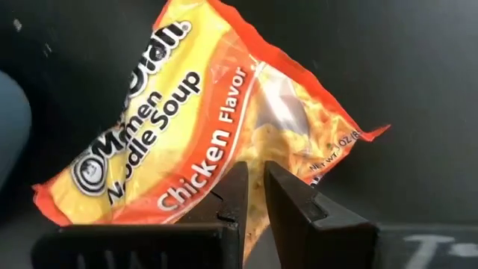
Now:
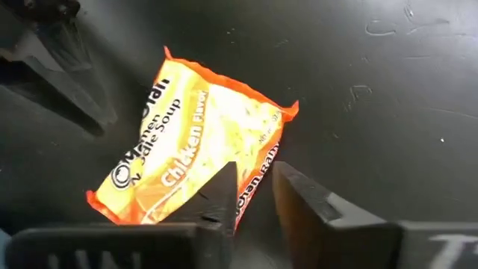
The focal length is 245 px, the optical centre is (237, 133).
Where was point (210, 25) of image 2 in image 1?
out of view
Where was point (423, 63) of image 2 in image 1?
out of view
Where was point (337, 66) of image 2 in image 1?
out of view
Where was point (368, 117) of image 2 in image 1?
out of view
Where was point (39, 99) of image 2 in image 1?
moved
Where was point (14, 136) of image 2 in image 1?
out of view
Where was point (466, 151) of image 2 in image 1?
out of view
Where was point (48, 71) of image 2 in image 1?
out of view
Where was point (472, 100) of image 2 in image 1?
out of view
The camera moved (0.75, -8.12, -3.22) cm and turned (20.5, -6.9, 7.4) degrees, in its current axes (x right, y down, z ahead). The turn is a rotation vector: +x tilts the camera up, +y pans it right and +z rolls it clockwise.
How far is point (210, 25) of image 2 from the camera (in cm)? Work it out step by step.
In image 1: out of view, so can't triangulate
Estimated depth ≈ 24.3 cm
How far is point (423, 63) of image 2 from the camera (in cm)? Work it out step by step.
In image 1: out of view, so can't triangulate
Estimated depth ≈ 19.5 cm
